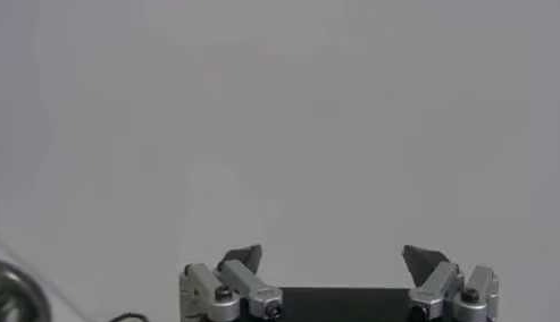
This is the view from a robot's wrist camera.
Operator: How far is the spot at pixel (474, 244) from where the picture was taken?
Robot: The depth is 327 mm.
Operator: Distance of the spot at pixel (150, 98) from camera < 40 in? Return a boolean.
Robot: true
